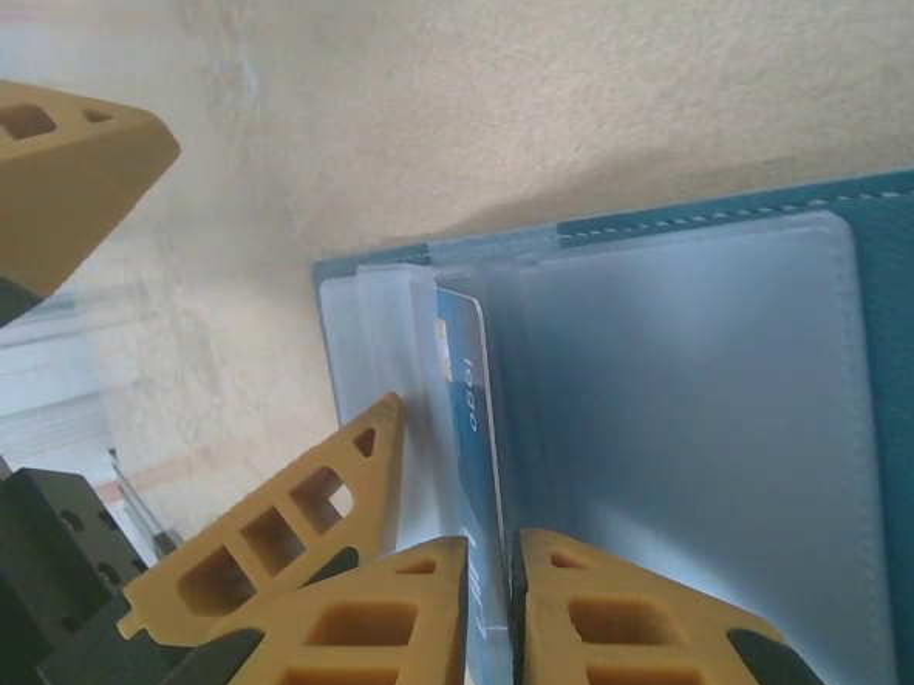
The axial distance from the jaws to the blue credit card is 0.03 m.
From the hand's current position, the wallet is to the right.
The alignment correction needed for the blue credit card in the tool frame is 0.01 m left and 0.03 m up.
